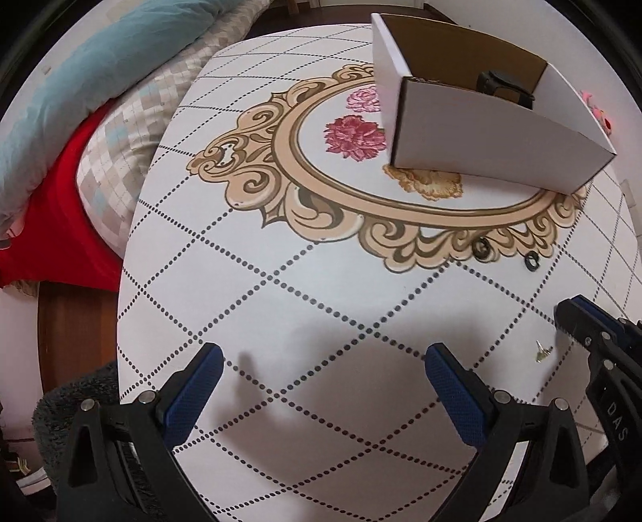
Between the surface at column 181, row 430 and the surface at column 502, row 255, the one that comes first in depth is the surface at column 181, row 430.
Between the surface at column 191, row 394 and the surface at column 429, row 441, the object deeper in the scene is the surface at column 429, row 441.
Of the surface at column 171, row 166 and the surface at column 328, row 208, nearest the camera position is the surface at column 328, row 208.
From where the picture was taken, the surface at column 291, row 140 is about sixteen centimetres away.
